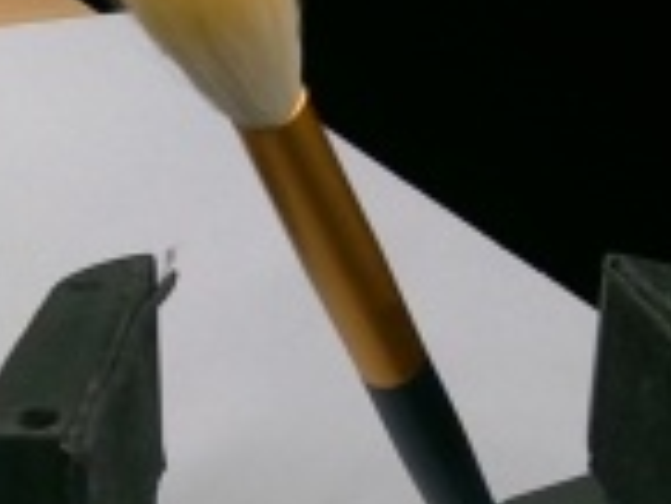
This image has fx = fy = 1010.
The spot at (488, 270) appears at a camera distance of 48.3 cm.
From the lens, the spot at (53, 122) is about 44.2 cm away.
As far as I can tell, the spot at (358, 427) is 35.1 cm from the camera.
Depth comparison of the spot at (455, 432) and the spot at (316, 446): the farther is the spot at (316, 446).
The spot at (85, 242) appears at a camera distance of 37.9 cm.
The spot at (85, 242) and the spot at (53, 122) are 8.8 cm apart.
